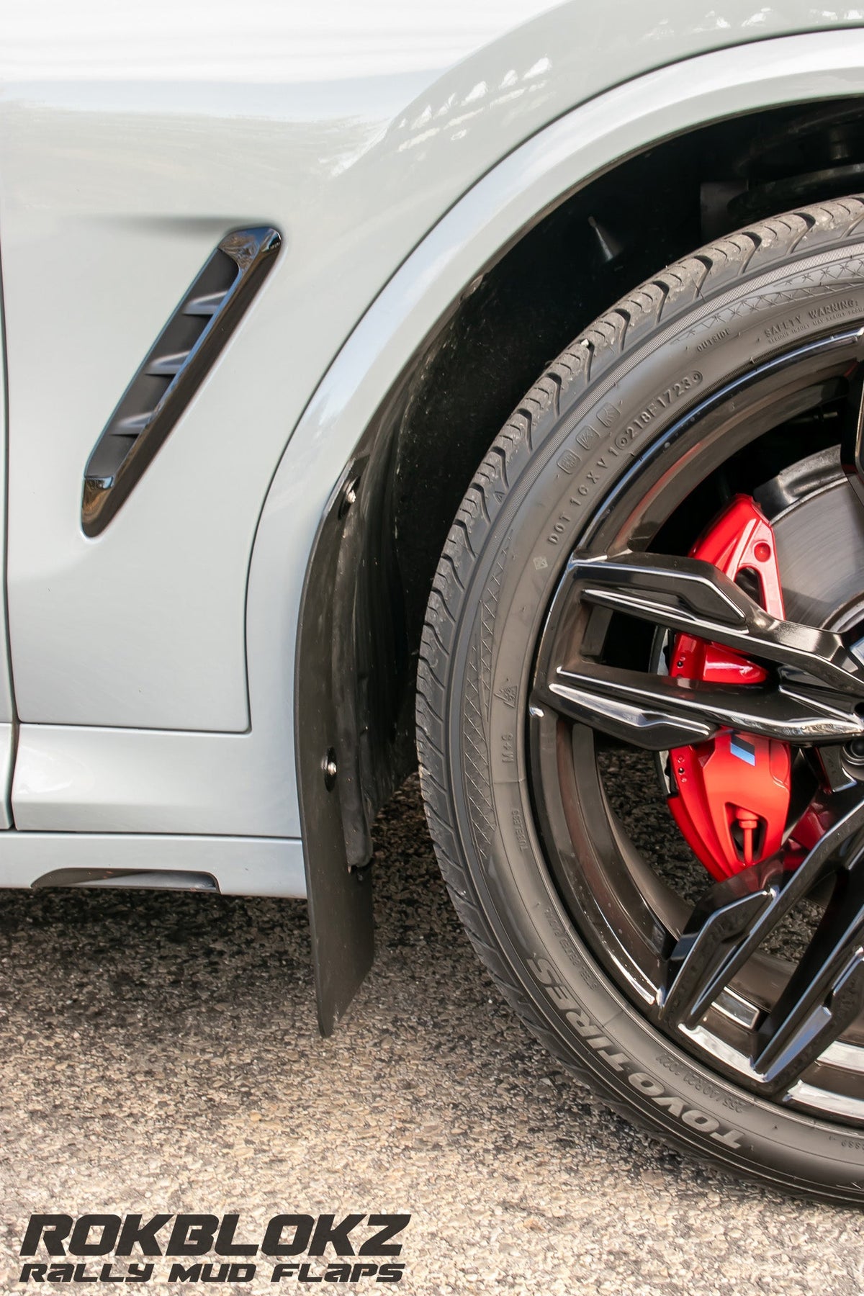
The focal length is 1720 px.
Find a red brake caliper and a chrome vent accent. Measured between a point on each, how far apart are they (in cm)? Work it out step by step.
Red brake caliper: at (734, 762), depth: about 134.1 cm
Chrome vent accent: at (175, 371), depth: about 124.1 cm
Difference across the image: about 51.0 cm
Depth difference = 134.1 - 124.1 = 10.0 cm
Straight-line distance = sqrt(difference across the image^2 + depth difference^2) = sqrt(51.0^2 + 10.0^2) = 52.0 cm
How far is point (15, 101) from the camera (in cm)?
120.7
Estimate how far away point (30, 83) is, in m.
1.21
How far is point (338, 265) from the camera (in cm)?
122.2
